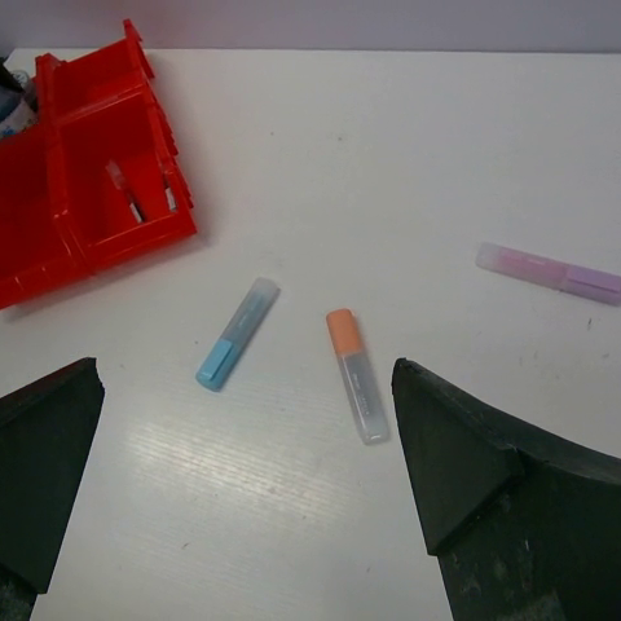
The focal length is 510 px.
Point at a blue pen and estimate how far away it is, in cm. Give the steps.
Location: (251, 311)
Endpoints: (205, 385), (269, 281)
Size in the image = sqrt((269 - 205)^2 + (385 - 281)^2) = 122 px
Physical size: about 11.9 cm
Depth = focal length * physical size / size in the image = 510 * 11.9 / 122 = 49.7 cm
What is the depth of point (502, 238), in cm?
46.7
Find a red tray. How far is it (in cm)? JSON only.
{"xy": [93, 119], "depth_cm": 56.9}
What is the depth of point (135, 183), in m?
0.601
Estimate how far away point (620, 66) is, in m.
0.525
